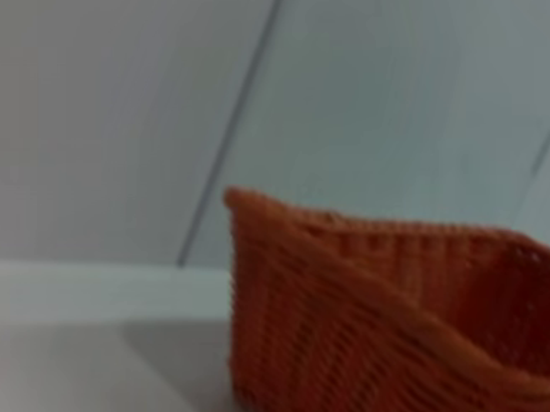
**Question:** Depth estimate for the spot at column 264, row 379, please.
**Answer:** Looks like 49.7 cm.

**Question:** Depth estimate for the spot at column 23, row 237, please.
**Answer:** Looks like 57.4 cm.

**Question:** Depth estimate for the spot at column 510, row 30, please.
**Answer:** Looks like 73.8 cm.

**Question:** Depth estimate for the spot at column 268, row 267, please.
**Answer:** Looks like 48.1 cm.

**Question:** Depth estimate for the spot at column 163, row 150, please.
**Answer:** Looks like 60.4 cm.

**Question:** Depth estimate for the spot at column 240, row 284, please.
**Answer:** Looks like 50.5 cm.

